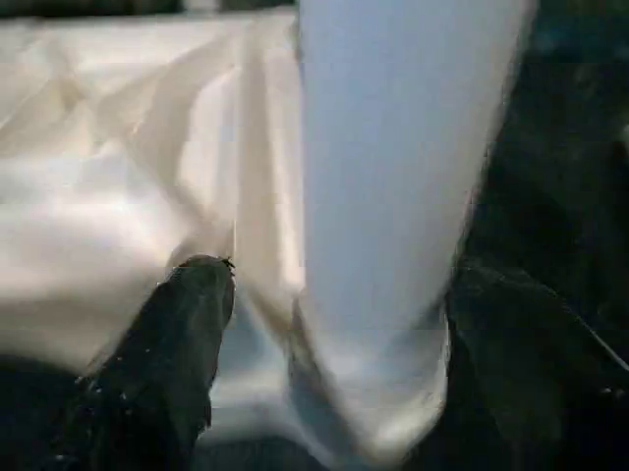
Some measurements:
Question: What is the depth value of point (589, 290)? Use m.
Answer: It's 0.184 m away.

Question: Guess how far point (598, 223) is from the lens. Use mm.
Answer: Roughly 217 mm from the viewpoint.

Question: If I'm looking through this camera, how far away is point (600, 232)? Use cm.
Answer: Depth: 21.1 cm.

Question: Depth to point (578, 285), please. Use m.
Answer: It's about 0.187 m away.

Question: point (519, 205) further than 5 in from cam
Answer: yes

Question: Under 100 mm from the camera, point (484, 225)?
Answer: no

